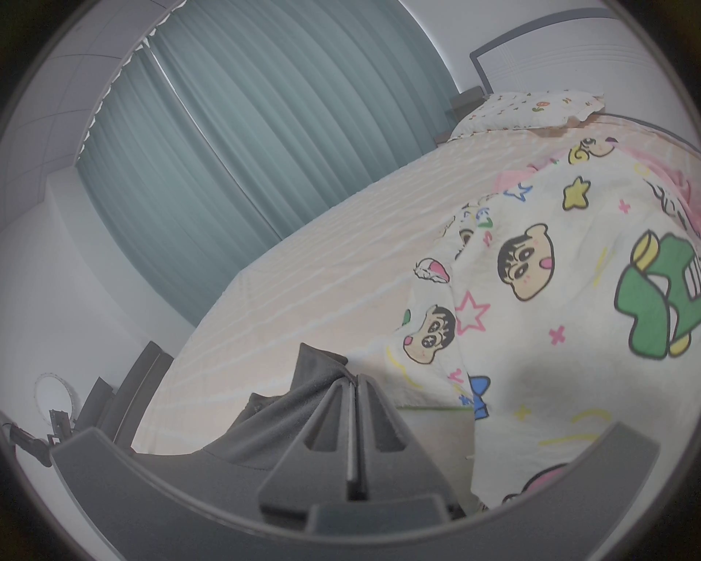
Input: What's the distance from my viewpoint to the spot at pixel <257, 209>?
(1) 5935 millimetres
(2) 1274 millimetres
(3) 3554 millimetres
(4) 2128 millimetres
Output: (2)
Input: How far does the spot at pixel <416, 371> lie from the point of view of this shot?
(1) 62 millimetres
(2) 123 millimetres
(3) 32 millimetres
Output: (2)
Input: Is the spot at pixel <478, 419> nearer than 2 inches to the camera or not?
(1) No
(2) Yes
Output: (1)
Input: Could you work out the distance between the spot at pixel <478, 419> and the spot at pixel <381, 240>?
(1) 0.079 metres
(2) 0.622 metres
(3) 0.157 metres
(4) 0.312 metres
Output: (4)
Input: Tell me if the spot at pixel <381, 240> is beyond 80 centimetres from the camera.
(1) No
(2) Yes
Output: (1)
